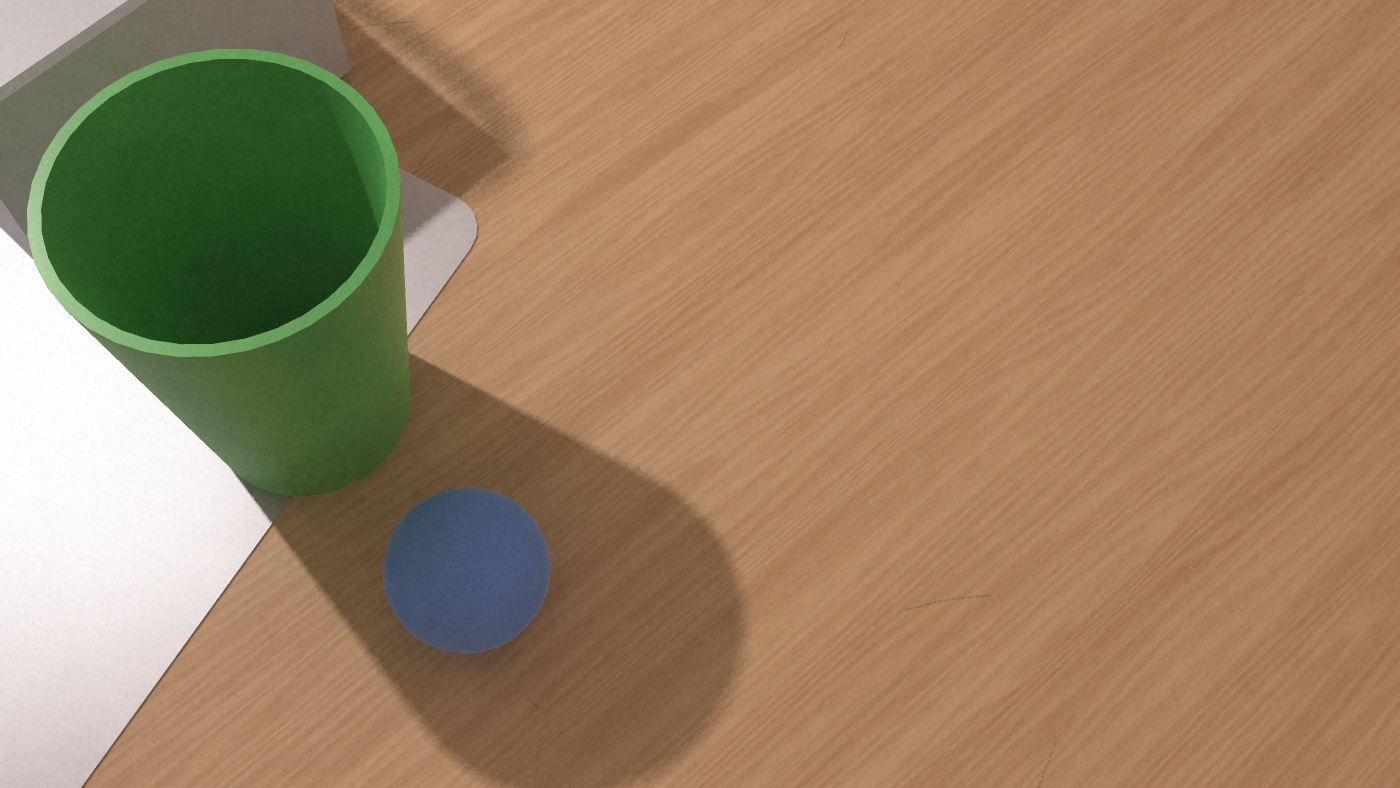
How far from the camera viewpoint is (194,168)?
1.221ft

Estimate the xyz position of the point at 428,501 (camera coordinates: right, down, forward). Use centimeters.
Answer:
(-6.9, 2.7, 38.0)

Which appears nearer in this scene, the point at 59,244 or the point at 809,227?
the point at 59,244

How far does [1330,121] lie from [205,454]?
0.368 m

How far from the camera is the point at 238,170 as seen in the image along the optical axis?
1.242 ft

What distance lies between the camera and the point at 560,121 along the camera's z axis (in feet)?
1.561

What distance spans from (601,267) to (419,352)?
61 mm

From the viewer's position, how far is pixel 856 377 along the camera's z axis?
0.440m

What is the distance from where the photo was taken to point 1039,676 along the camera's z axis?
40.3 centimetres

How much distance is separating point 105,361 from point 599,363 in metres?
0.143

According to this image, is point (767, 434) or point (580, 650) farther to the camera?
point (767, 434)

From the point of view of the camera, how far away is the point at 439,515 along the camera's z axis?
0.373 meters

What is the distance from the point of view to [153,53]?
0.405 m

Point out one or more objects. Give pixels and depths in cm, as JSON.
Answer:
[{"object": "cup", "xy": [237, 251], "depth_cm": 40.2}]

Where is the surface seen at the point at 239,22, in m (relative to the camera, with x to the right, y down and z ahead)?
(-0.131, -0.105, 0.423)

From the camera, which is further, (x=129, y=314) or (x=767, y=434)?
(x=767, y=434)

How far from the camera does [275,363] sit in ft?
1.068

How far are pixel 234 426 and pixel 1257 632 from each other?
0.908 ft
